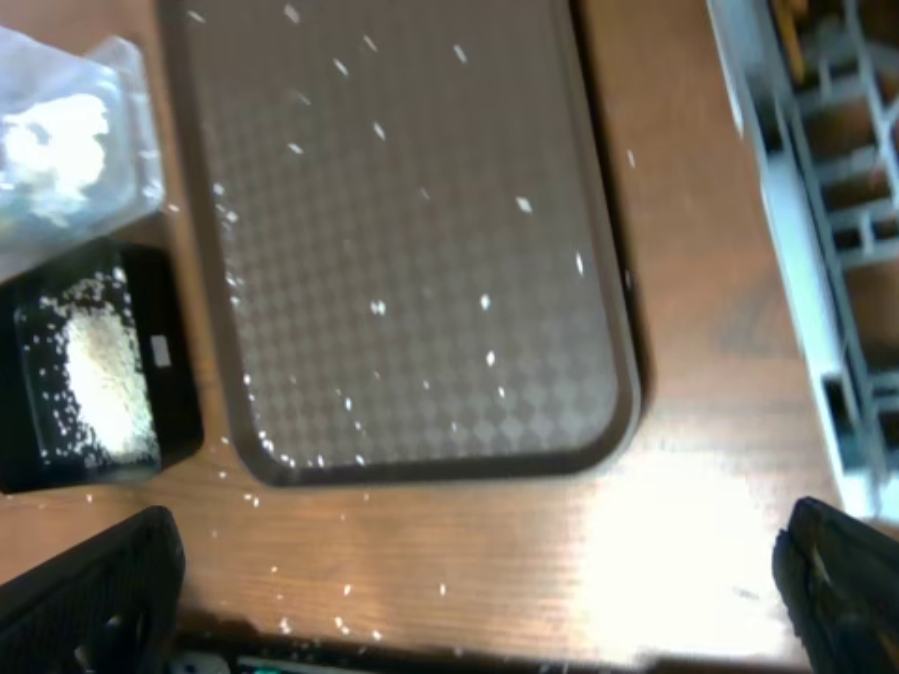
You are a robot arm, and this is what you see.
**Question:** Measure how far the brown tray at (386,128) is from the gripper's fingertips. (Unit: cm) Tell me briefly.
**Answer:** The distance from the fingertips to the brown tray at (386,128) is 31.4 centimeters.

